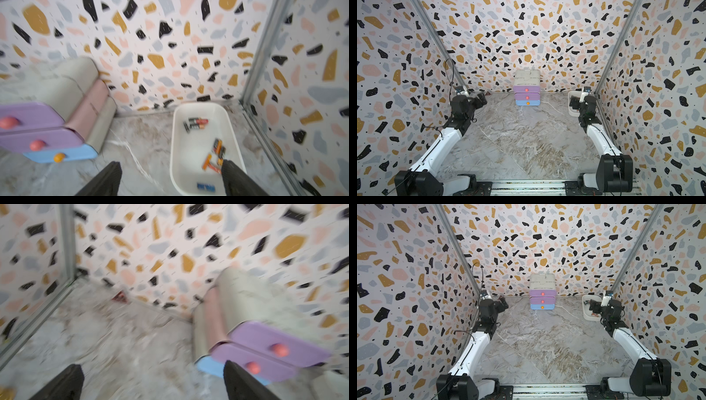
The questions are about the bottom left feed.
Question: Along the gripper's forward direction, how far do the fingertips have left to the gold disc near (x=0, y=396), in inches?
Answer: The along-axis distance from the fingertips to the gold disc near (x=0, y=396) works out to 3.6 inches.

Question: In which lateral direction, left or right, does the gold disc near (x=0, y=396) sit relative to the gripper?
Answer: The gold disc near (x=0, y=396) is positioned to the gripper's left.

